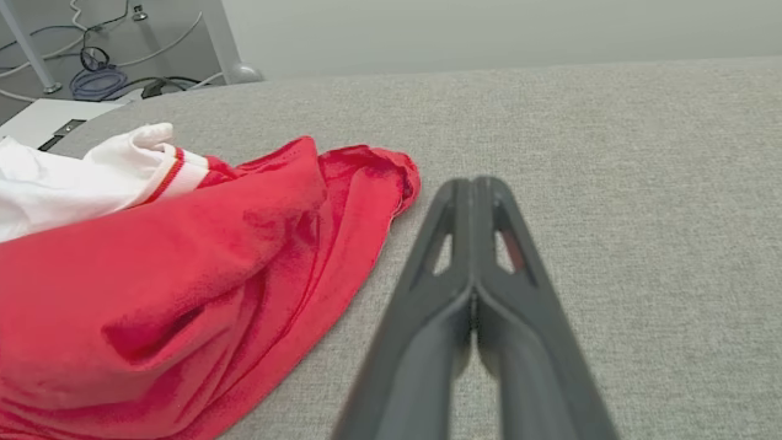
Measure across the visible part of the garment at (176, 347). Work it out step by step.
Real span: about 9.6 cm
Endpoints: (124, 210), (211, 439)
Span in pixels = sqrt((211 - 124)^2 + (439 - 210)^2) = 245 px
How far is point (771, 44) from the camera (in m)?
0.68
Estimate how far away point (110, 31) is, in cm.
153.1
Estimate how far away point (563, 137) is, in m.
0.37
